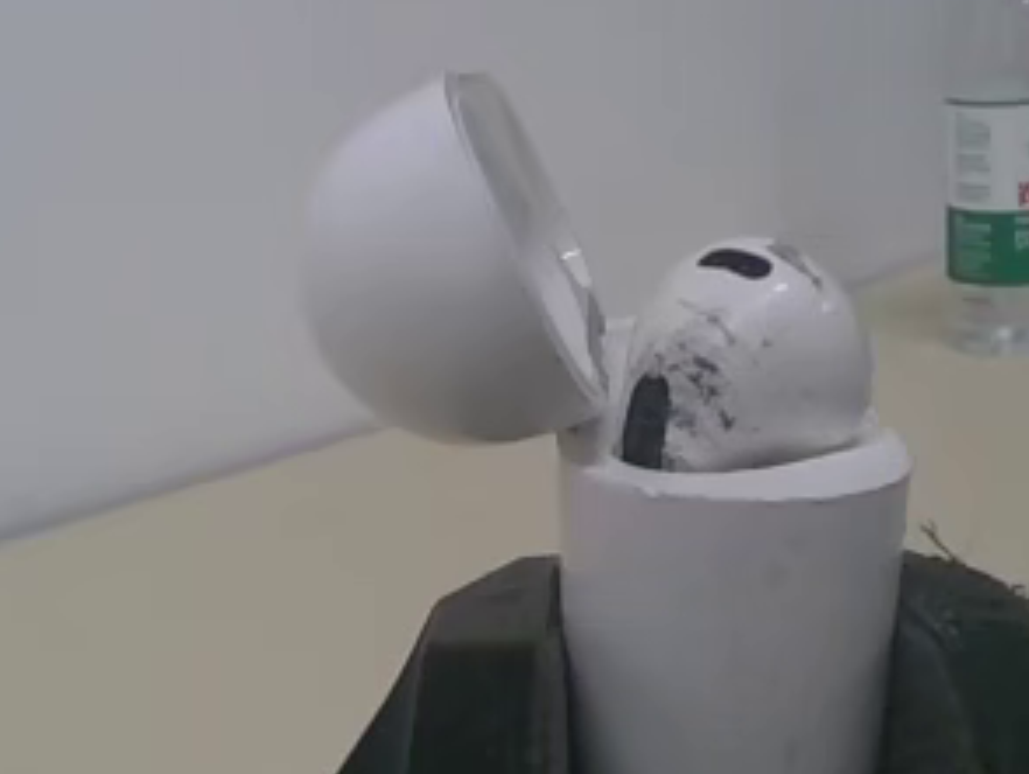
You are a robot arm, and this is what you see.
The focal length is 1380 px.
what depth is the lid located at 453,316 at -> 2.9 inches
will need to grip the lid located at 453,316, how wide is it -> 0.6 inches
